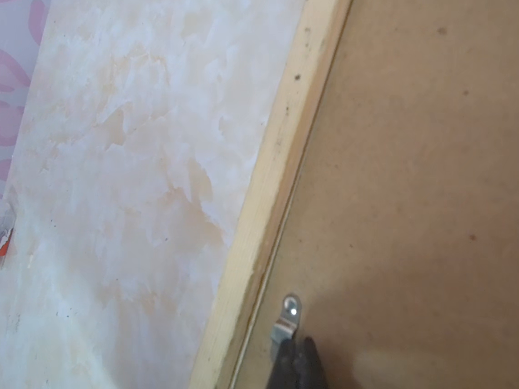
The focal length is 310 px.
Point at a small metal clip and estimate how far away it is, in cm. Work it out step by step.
Pixel: (284, 328)
Opposite edges: (272, 359), (297, 297)
Size in pixels = sqrt((297 - 272)^2 + (359 - 297)^2) = 67 px
Physical size: about 2.3 cm
Depth = focal length * physical size / size in pixels = 310 * 2.3 / 67 = 10.6 cm
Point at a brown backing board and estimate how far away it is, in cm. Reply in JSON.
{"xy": [506, 256], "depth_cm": 7.3}
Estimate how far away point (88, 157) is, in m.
0.248
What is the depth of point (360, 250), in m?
0.094
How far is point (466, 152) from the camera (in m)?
0.080
